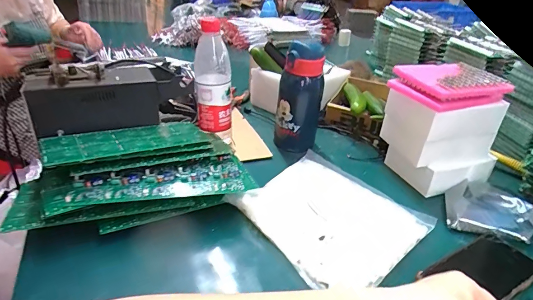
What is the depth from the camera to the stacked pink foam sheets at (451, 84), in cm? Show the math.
Edge pixels: (389, 89), (512, 84)
Real span parallel to the image plane ≈ 19.4 cm
Span in the image = sqrt((512 - 389)^2 + (89 - 84)^2) = 123 px
Focal length ≈ 350 px
Distance = focal length * real span / span in the image = 350 * 19.4 / 123 = 55.2 cm
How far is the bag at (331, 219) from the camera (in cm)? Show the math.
Edge pixels: (284, 169), (389, 272)
Real span parallel to the image plane ≈ 21.4 cm
Span in the image = sqrt((389 - 284)^2 + (272 - 169)^2) = 147 px
Distance = focal length * real span / span in the image = 350 * 21.4 / 147 = 51.0 cm
